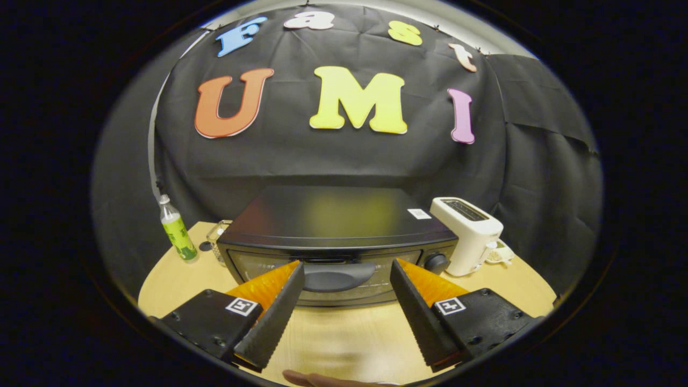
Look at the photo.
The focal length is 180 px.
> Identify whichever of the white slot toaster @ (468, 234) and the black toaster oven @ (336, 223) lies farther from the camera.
white slot toaster
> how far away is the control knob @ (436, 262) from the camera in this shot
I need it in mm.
203
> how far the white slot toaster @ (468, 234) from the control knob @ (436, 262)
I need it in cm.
15.4
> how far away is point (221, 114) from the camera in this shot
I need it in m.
0.409
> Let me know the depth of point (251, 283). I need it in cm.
9.5
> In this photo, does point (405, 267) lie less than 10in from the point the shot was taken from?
yes
